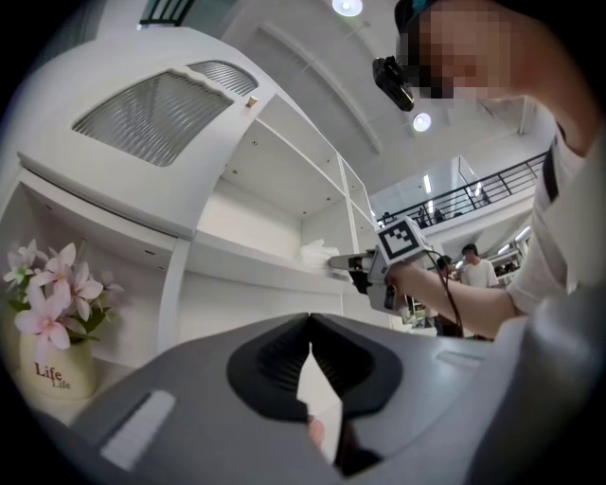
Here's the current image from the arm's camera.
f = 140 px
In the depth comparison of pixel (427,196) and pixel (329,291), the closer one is pixel (329,291).
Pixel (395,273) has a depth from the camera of 22.3 centimeters.
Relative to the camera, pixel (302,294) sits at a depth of 54.3 centimeters.
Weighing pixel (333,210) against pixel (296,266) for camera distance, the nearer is pixel (296,266).
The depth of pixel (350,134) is 376.2 centimeters.
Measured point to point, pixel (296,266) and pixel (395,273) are 17.2 centimeters apart.
